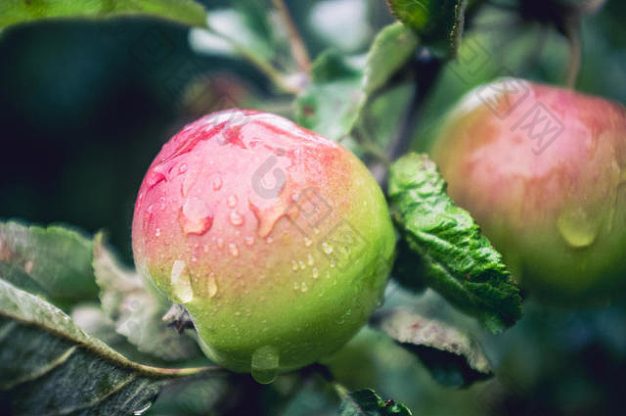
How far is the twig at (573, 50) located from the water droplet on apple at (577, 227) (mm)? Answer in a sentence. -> It's about 66 mm.
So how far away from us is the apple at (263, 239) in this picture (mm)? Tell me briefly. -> Around 178 mm.
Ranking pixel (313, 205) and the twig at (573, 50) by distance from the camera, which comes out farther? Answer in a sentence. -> The twig at (573, 50) is the farther one.
